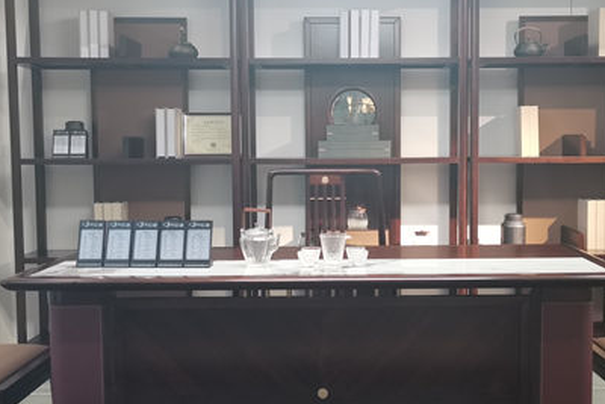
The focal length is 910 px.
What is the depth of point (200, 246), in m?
2.831
